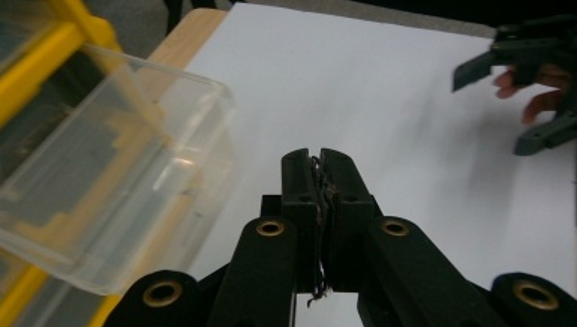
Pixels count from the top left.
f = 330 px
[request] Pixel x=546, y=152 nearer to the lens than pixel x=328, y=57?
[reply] Yep
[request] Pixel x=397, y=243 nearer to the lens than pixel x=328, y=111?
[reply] Yep
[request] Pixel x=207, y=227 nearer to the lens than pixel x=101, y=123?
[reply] Nope
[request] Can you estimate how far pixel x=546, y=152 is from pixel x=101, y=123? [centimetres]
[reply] 42.0cm
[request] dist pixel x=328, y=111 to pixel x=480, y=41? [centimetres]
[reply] 24.0cm
